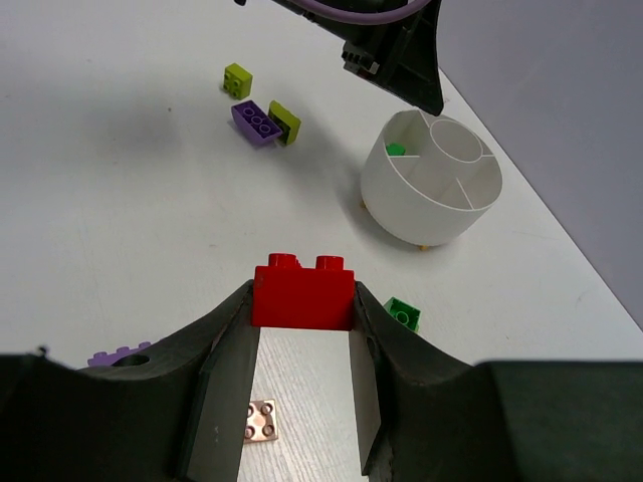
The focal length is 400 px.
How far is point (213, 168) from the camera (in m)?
0.455
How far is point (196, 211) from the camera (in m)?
0.419
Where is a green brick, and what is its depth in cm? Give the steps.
Location: (288, 123)
Endpoints: (268, 113), (297, 136)
Apparent span = sqrt((297 - 268)^2 + (136 - 113)^2) = 37 px
True span ≈ 4.4 cm
Depth = focal length * true span / apparent span = 400 * 4.4 / 37 = 47.6 cm
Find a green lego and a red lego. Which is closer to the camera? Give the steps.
Green lego: pixel (237, 79), depth ≈ 50.3 cm
Red lego: pixel (293, 296), depth ≈ 12.5 cm
Depths: 12.5 < 50.3
Closer: red lego
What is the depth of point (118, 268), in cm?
36.4
